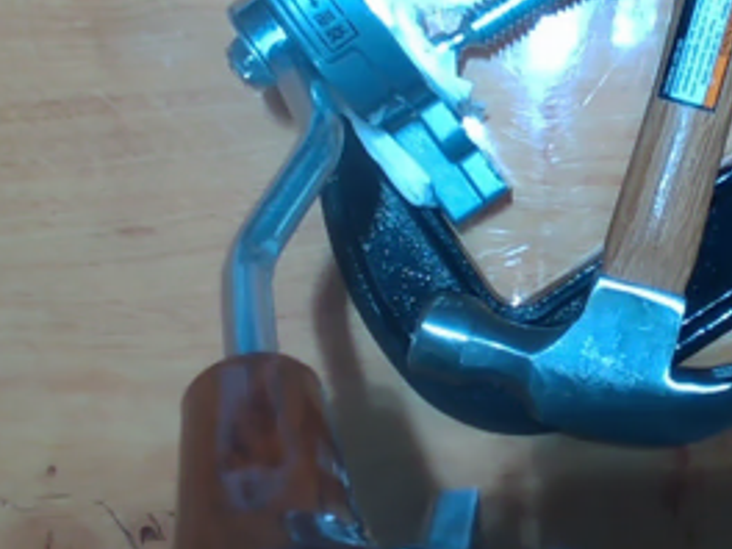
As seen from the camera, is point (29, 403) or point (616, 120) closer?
point (616, 120)

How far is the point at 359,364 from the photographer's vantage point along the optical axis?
17.18 inches

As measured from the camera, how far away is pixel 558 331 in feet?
1.279

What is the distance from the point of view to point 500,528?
43.5 cm

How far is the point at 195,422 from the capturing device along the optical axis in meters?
0.252

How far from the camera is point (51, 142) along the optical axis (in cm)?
44.3

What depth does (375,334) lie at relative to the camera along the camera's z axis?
42.4 centimetres

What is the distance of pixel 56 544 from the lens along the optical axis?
45.5 centimetres

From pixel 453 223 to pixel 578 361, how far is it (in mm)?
66

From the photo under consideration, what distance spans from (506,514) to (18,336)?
0.178 metres

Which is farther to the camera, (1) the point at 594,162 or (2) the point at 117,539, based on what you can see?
(2) the point at 117,539

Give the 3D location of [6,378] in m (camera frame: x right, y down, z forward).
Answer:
(-0.121, 0.035, 0.452)

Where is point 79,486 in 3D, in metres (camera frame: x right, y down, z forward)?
(-0.097, 0.072, 0.452)

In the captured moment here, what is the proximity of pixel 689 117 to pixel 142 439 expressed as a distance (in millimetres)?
216

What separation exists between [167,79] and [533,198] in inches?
5.16

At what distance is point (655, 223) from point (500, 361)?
0.065 metres

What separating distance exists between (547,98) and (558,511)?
14.2 cm

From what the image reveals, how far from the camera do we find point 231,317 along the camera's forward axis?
0.926 ft

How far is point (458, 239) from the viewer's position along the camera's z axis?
41.9 cm

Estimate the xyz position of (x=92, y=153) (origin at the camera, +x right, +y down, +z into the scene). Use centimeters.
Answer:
(-9.2, -4.1, 44.2)

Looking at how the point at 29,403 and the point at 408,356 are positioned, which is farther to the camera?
the point at 29,403
